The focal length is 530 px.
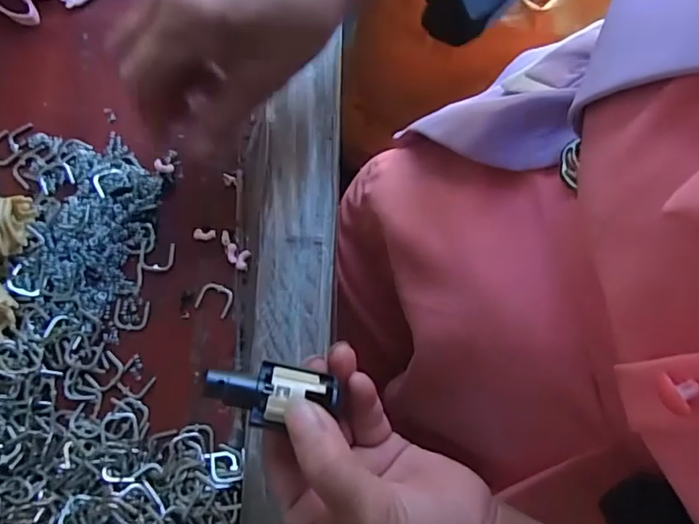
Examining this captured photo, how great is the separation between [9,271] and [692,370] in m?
0.313

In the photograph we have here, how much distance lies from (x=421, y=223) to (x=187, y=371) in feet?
0.547

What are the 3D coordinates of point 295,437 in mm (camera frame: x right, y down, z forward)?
(-20, 64, 190)

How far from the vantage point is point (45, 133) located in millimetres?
307

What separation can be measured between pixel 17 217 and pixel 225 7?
0.173 metres

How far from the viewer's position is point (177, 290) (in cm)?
29.3

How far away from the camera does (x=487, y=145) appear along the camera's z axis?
31.5cm

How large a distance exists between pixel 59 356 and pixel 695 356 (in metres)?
0.284

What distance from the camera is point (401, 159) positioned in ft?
1.338

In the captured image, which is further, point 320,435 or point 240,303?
point 240,303

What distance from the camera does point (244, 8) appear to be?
8.45 inches

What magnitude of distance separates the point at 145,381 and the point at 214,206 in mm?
105

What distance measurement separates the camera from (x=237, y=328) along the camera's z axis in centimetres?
28.7

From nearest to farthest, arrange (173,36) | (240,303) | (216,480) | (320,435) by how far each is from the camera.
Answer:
(320,435) → (173,36) → (216,480) → (240,303)

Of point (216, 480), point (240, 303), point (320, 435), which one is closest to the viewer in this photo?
point (320, 435)

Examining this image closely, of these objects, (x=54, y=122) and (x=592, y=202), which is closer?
(x=592, y=202)

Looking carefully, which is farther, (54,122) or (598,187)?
(54,122)

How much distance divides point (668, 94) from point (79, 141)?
29.3 cm

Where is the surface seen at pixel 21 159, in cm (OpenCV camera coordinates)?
(-19.3, -6.0, 30.3)

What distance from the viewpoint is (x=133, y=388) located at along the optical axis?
277mm

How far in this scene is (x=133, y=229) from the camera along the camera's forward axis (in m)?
0.296

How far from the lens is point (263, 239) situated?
287mm

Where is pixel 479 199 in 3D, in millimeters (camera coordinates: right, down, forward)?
(76, -36, 317)
